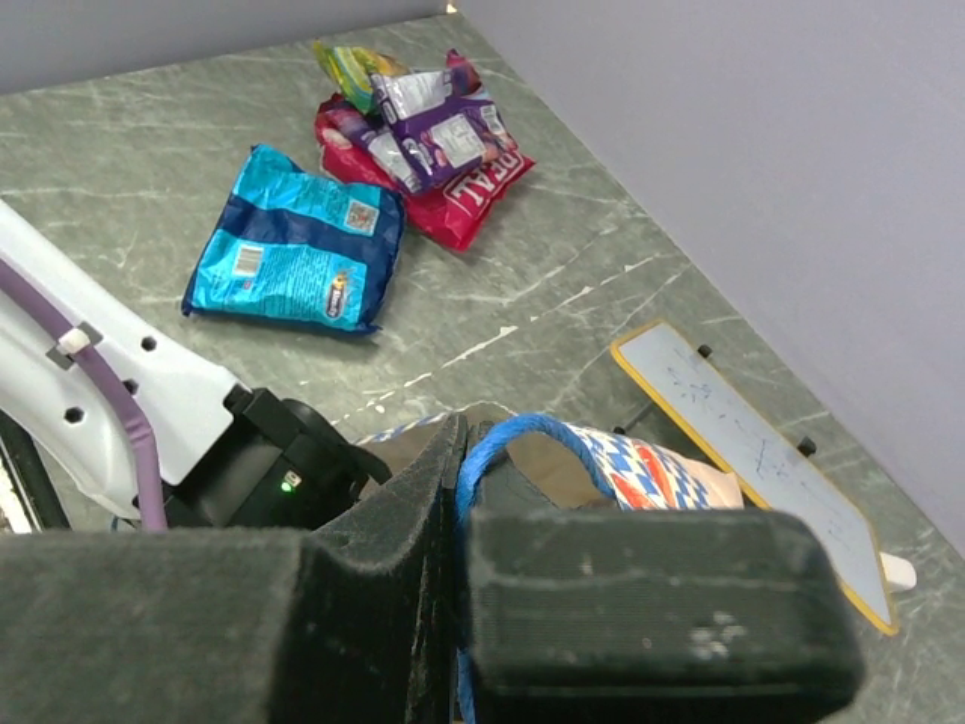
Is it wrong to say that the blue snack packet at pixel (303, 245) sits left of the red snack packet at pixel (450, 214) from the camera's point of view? No.
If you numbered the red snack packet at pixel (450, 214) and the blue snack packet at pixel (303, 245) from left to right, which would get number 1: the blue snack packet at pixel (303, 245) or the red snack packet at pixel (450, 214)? The blue snack packet.
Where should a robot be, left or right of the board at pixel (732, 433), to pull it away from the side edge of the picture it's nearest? Left.
